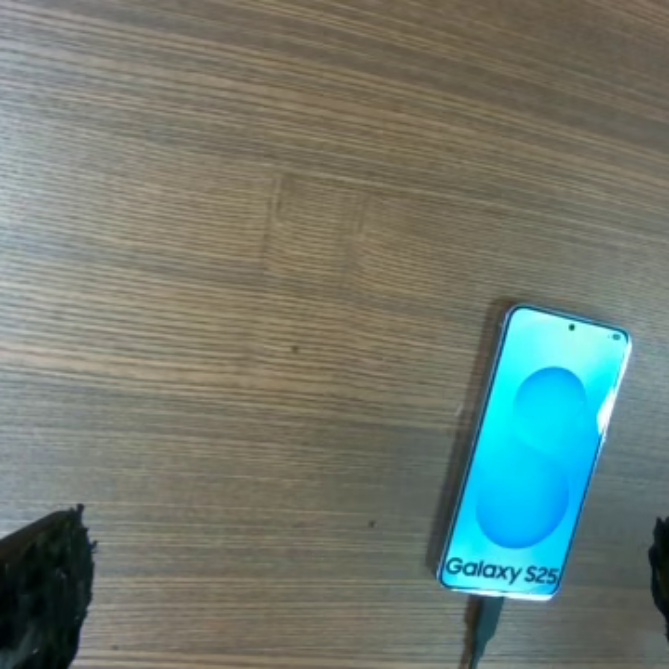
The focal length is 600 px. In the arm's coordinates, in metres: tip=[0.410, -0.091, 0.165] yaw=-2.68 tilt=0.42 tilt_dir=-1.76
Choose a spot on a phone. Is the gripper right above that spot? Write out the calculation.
Phone: at (562, 355)
Where the gripper would land: (276, 361)
Error right in the picture ~ 0.137 m
Error up in the picture ~ 0.000 m
Picture right, in the arm's axes = (cos(yaw), sin(yaw)) = (cos(-2.68), sin(-2.68)) = (-0.895, -0.445)
Picture up, in the arm's axes = (-sin(yaw), cos(yaw)) = (0.445, -0.895)
Move = error right * picture right + error up * picture up = 0.137 * (-0.895, -0.445) + 0.000 * (0.445, -0.895) = (-0.123, -0.061) m
New position = tip + move = (0.410, -0.091) + (-0.123, -0.061) = (0.287, -0.152) m
Distance to move = sqrt((-0.123)**2 + (-0.061)**2) = 0.137 m
Lined up (within 0.02 m)? 0.137 >= 0.02, so no
